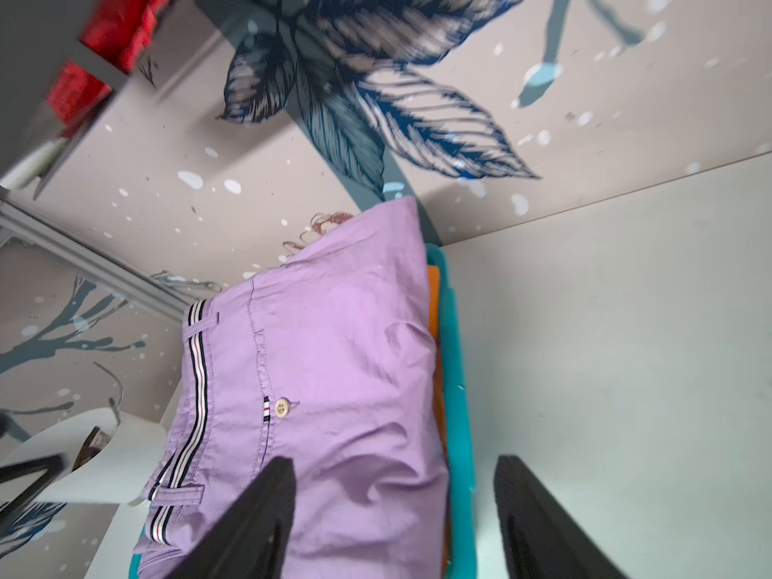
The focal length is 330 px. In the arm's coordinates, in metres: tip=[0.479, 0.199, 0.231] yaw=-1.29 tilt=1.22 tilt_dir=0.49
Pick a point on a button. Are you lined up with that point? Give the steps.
Button: at (282, 406)
Spot straight below the gripper: (541, 540)
Error right in the picture ≈ -0.169 m
Error up in the picture ≈ 0.085 m
Picture right, in the arm's axes = (cos(yaw), sin(yaw)) = (cos(-1.29), sin(-1.29)) = (0.277, -0.961)
Picture up, in the arm's axes = (-sin(yaw), cos(yaw)) = (0.961, 0.277)
Move = error right · picture right + error up · picture up = -0.169 · (0.277, -0.961) + 0.085 · (0.961, 0.277) = (0.035, 0.186) m
New position = tip + move = (0.479, 0.199) + (0.035, 0.186) = (0.514, 0.385) m
Distance to move = √(0.035² + 0.186²) = 0.189 m
Lined up (within 0.02 m)? 0.189 ≥ 0.02, so no
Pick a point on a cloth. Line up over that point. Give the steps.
Cloth: at (318, 336)
Spot straight below the gripper: (541, 540)
Error right in the picture ≈ -0.123 m
Error up in the picture ≈ 0.128 m
Picture right, in the arm's axes = (cos(yaw), sin(yaw)) = (cos(-1.29), sin(-1.29)) = (0.277, -0.961)
Picture up, in the arm's axes = (-sin(yaw), cos(yaw)) = (0.961, 0.277)
Move = error right · picture right + error up · picture up = -0.123 · (0.277, -0.961) + 0.128 · (0.961, 0.277) = (0.089, 0.154) m
New position = tip + move = (0.479, 0.199) + (0.089, 0.154) = (0.568, 0.353) m
Distance to move = √(0.089² + 0.154²) = 0.178 m
Already lined up (within 0.02 m)? 0.178 ≥ 0.02, so no
